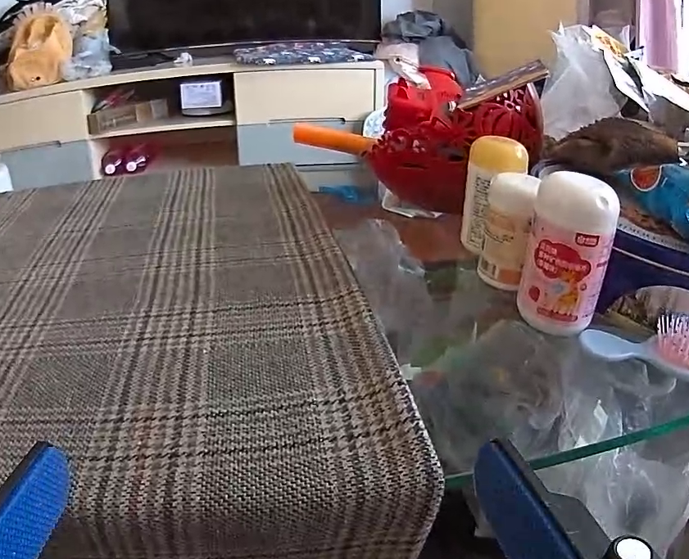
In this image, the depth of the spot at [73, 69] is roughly 138.9 centimetres.
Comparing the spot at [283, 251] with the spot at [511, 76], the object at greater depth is the spot at [511, 76].
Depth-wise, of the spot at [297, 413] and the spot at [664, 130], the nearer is the spot at [297, 413].
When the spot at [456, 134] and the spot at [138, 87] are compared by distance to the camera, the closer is the spot at [456, 134].
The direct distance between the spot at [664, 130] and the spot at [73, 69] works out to 163.5 centimetres.
